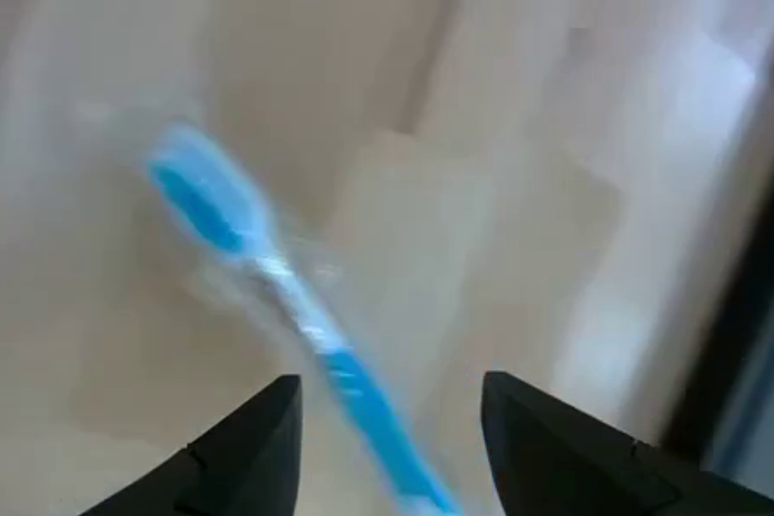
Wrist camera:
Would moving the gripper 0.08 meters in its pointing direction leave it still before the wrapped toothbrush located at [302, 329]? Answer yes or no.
No
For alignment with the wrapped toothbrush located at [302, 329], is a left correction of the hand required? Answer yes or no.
Yes
